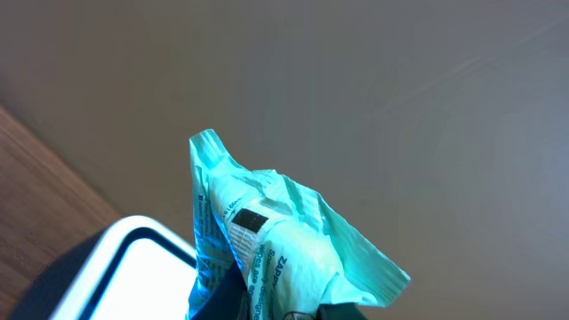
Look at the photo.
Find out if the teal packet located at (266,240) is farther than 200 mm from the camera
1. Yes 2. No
2
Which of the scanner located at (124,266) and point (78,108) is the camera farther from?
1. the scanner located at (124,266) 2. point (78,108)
2
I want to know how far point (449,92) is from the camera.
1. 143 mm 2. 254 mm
2
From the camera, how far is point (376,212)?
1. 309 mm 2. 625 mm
1
